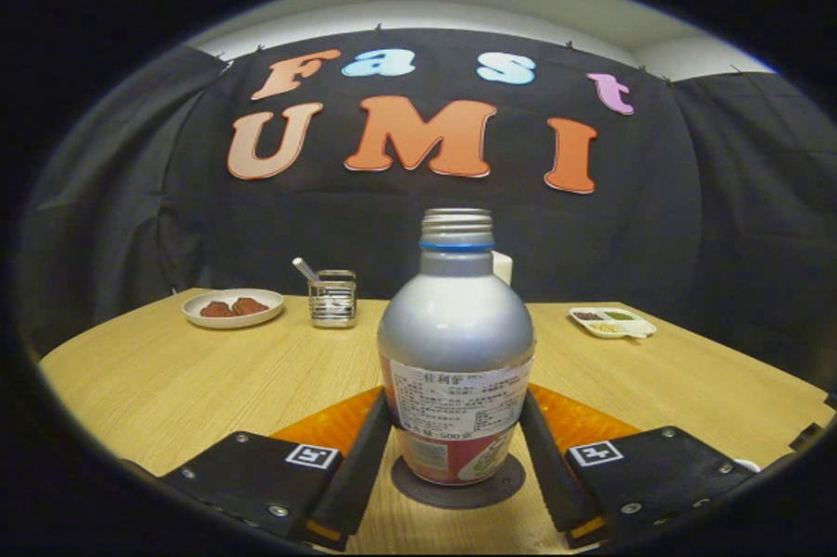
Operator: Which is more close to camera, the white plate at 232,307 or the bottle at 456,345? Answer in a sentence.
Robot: That would be the bottle.
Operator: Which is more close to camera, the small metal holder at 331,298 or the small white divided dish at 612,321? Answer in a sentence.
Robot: That would be the small metal holder.
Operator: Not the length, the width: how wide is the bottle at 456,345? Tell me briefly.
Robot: Around 6 cm across.
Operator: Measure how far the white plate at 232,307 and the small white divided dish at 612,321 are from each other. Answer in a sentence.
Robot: That's roughly 77 cm.
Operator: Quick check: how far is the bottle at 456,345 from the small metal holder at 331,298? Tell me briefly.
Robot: Around 43 cm.
